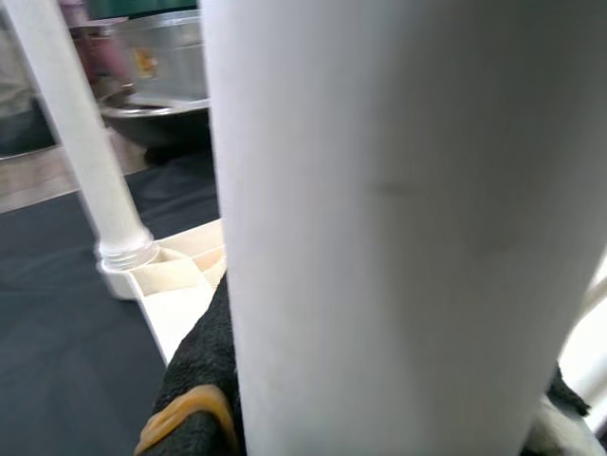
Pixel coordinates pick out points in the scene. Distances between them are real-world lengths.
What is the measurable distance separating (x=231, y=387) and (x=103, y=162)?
0.889 feet

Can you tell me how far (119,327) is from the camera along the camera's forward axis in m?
0.304

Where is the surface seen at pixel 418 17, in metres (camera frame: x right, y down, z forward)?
(0.013, -0.024, 0.043)

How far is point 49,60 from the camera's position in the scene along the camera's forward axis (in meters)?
0.242

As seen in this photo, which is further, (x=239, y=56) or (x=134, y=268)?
(x=134, y=268)

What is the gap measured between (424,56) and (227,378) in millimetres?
60

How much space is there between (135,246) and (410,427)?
11.74 inches

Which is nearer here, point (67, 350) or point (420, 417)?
point (420, 417)

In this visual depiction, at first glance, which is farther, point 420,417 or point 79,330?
point 79,330

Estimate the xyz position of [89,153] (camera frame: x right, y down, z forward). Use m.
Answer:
(-0.158, -0.053, 0.280)

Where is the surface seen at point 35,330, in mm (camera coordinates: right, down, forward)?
(-214, 84, 304)

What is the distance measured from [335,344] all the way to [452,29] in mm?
45

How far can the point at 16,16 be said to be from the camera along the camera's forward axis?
0.736 ft

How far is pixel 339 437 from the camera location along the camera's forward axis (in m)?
0.066

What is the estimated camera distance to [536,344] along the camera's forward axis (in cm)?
5.7

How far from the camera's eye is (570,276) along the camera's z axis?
54mm

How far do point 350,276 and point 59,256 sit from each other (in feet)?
1.368

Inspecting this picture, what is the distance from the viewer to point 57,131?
10.31 inches

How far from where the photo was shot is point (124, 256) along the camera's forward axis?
312 millimetres

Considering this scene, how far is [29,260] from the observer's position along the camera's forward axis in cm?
38.0
